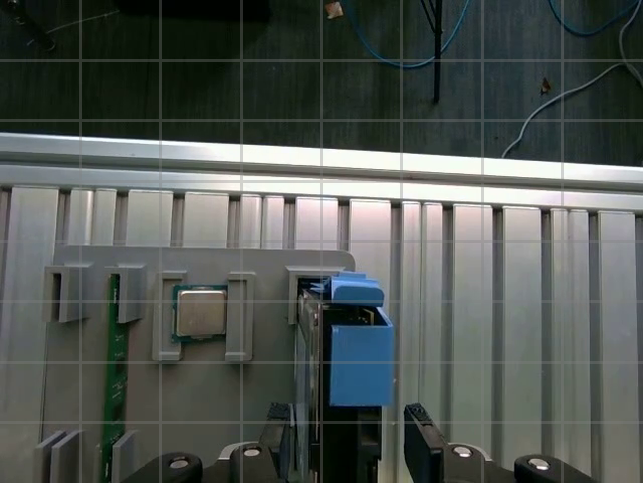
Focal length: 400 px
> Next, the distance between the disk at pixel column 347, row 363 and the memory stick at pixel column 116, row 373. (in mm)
~188 millimetres.
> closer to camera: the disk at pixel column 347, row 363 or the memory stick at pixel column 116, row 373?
The disk.
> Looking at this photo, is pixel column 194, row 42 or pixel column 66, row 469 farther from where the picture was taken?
Pixel column 194, row 42.
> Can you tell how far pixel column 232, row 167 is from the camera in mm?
~289 millimetres.
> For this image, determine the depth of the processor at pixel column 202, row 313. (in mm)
~262 millimetres.
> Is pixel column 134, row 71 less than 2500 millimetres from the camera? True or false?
True.
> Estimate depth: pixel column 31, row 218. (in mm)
~272 millimetres.
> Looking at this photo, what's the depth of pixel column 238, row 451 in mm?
~107 millimetres.
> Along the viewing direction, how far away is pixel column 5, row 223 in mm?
~271 millimetres.
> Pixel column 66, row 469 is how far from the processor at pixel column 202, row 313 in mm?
~125 millimetres.
